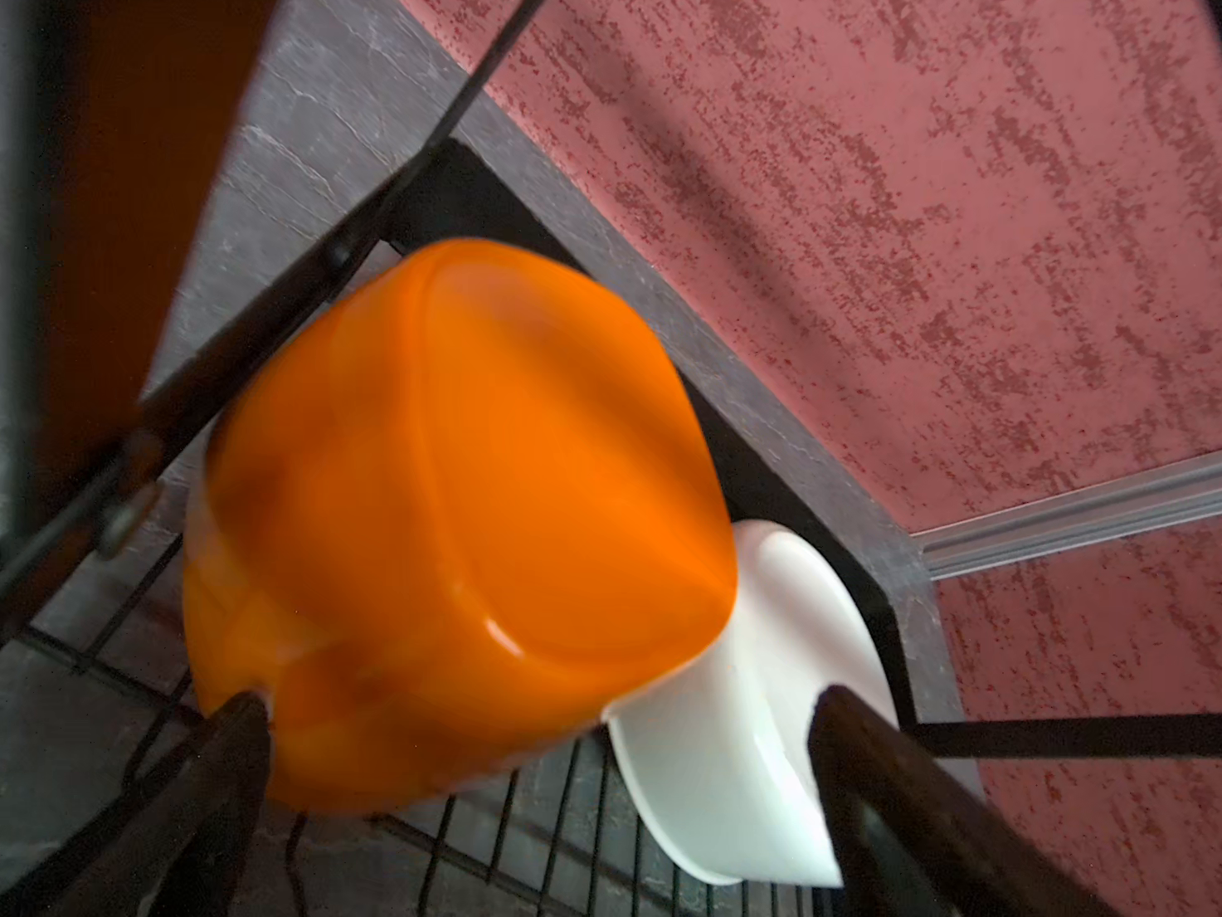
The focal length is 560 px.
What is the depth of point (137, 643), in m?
0.133
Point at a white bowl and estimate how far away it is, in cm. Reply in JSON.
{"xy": [737, 750], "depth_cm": 15.3}
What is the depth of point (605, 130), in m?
0.378
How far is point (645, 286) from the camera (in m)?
0.379
